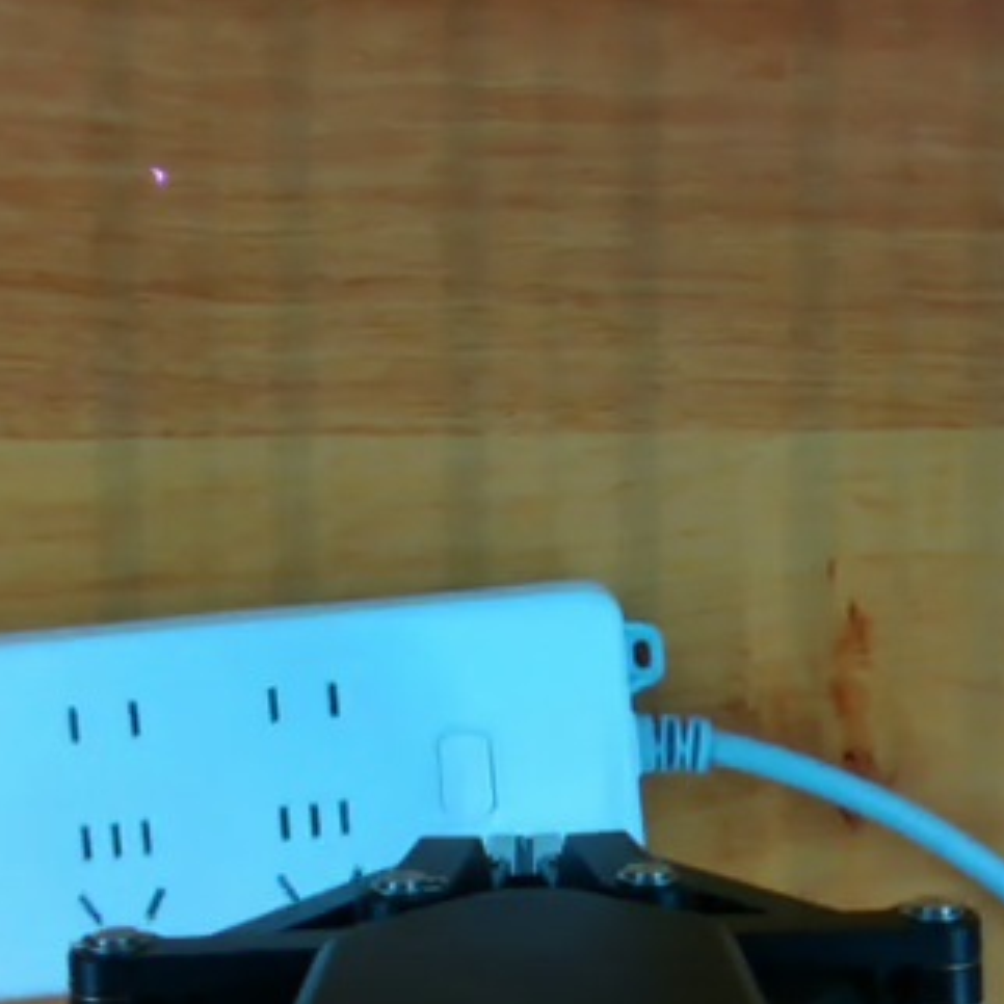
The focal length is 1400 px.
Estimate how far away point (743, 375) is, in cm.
32.4
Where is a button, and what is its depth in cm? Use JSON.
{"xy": [466, 746], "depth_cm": 30.1}
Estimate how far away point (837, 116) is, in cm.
32.1
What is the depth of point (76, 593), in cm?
32.7
